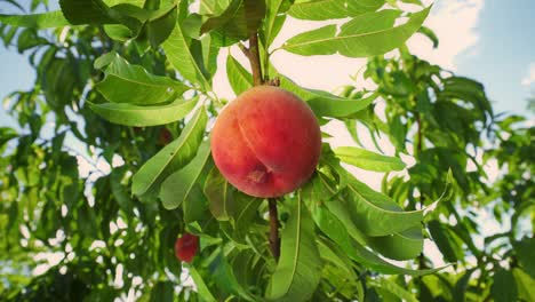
1. Range to the leaf seen at (358, 36)? Give it in centimeters.
51 centimetres
2. Where along the depth axis is the point at (366, 37), counting from the camera? Give it in centimeters.
50 centimetres
3. Could you tell me how far apart the leaf seen at (358, 36) and the ripe peach seen at (266, 142) really are? Give it in centimeters.
11 centimetres
4. From this vantage point, how far off is the ripe peach seen at (266, 142)? Give it in centimeters.
46 centimetres
5. depth of the point at (306, 205)
Give it in centimeters.
52 centimetres
6. Estimate the camera's range to the point at (236, 141). Give it in centimeters.
47 centimetres
